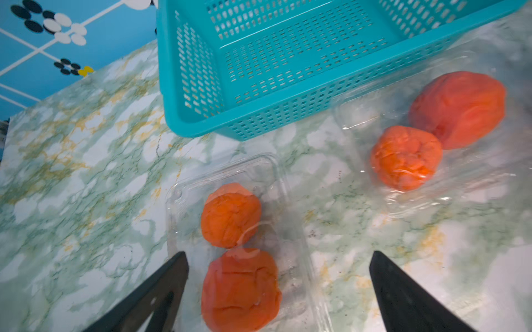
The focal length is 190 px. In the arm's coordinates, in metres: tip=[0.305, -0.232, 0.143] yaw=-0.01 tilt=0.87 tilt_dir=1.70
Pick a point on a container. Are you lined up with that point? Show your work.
Container: pixel (279, 238)
Where the gripper would land if it went straight down: (294, 246)
Error right in the picture ≈ -0.017 m
Error up in the picture ≈ 0.009 m
Picture right, in the arm's axes = (cos(yaw), sin(yaw)) = (cos(-0.01), sin(-0.01)) = (1.000, -0.010)
Picture up, in the arm's axes = (-sin(yaw), cos(yaw)) = (0.010, 1.000)
Move = error right × picture right + error up × picture up = -0.017 × (1.000, -0.010) + 0.009 × (0.010, 1.000) = (-0.017, 0.009) m
Goal = tip + move = (0.305, -0.232) + (-0.017, 0.009) = (0.288, -0.223) m
Distance to move = √((-0.017)² + 0.009²) = 0.019 m
Lined up (within 0.02 m)? 0.019 < 0.02, so yes
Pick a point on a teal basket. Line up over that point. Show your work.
Teal basket: pixel (257, 61)
Where the gripper would land if it went straight down: (294, 246)
Error right in the picture ≈ -0.052 m
Error up in the picture ≈ 0.274 m
Picture right, in the arm's axes = (cos(yaw), sin(yaw)) = (cos(-0.01), sin(-0.01)) = (1.000, -0.010)
Picture up, in the arm's axes = (-sin(yaw), cos(yaw)) = (0.010, 1.000)
Move = error right × picture right + error up × picture up = -0.052 × (1.000, -0.010) + 0.274 × (0.010, 1.000) = (-0.049, 0.275) m
Goal = tip + move = (0.305, -0.232) + (-0.049, 0.275) = (0.256, 0.043) m
Distance to move = √((-0.049)² + 0.275²) = 0.279 m
Lined up before the move (within 0.02 m)? 0.279 ≥ 0.02, so no
